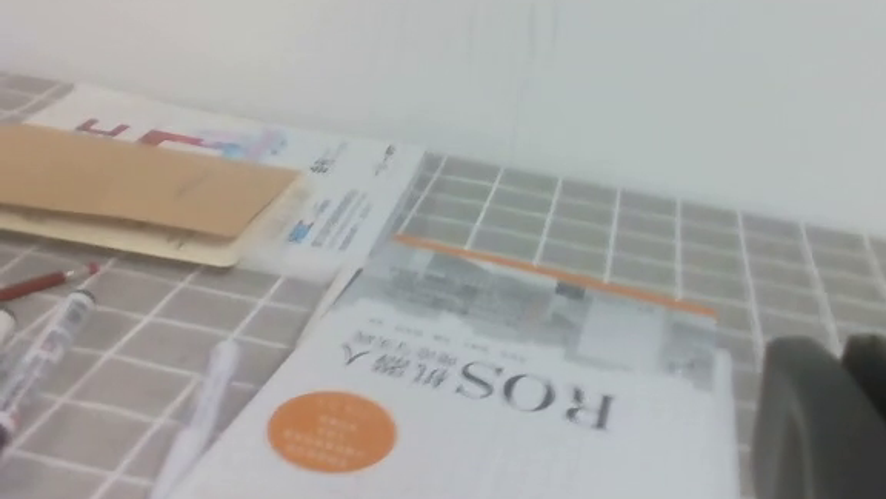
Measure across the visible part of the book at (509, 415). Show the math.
Physical span: about 25.1 cm
Opposite edges: (193, 415), (734, 415)
Span in pixels = 734 - 193 = 541 px
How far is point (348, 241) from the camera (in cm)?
59.6
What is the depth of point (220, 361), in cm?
46.9
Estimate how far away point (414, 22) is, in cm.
72.2
